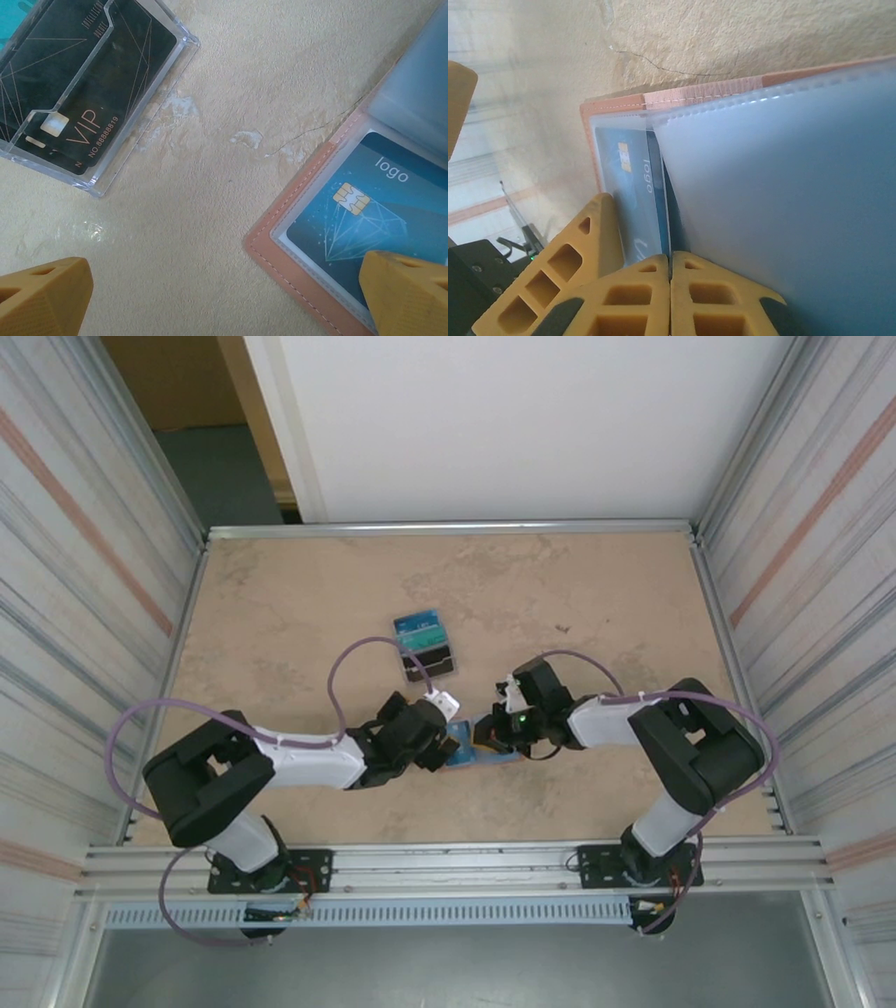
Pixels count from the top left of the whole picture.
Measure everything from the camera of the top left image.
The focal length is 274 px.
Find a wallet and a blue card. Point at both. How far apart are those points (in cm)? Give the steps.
Wallet: pixel (280, 224), depth ≈ 11.5 cm
Blue card: pixel (350, 210), depth ≈ 10.3 cm
Offset in the image plane ≈ 2.5 cm
Depth offset = 11.5 − 10.3 = 1.2 cm
Straight-line distance = √(offset in the image plane² + depth offset²) = √(2.5² + 1.2²) = 2.8 cm
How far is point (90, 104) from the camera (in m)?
0.136
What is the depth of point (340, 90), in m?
0.124
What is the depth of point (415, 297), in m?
0.069
